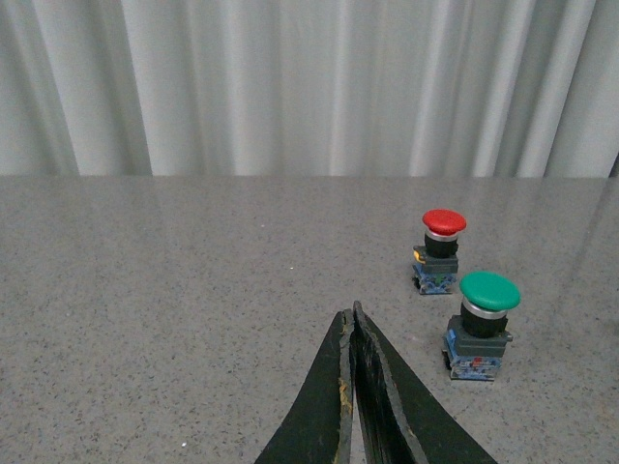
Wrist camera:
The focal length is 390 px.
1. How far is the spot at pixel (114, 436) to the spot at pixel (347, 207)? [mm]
The segment joining the spot at pixel (114, 436) and the spot at pixel (347, 207) has a length of 395mm.
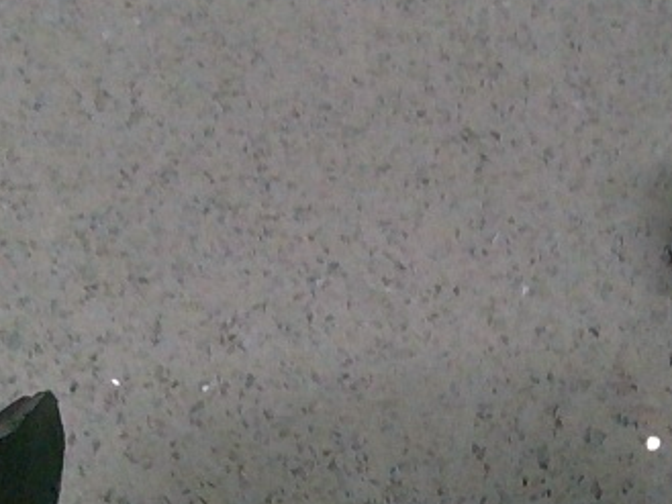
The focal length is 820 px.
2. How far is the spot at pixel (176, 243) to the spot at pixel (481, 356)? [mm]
The segment joining the spot at pixel (176, 243) and the spot at pixel (481, 356) has a length of 91mm.
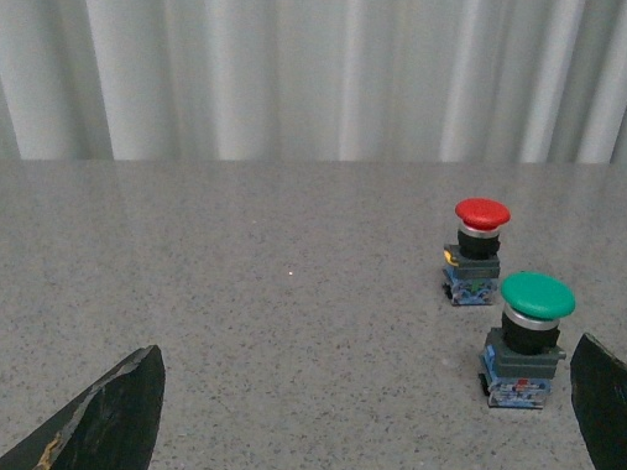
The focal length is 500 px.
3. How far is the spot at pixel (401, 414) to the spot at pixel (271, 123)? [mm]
The segment joining the spot at pixel (401, 414) and the spot at pixel (271, 123) has a length of 467mm.
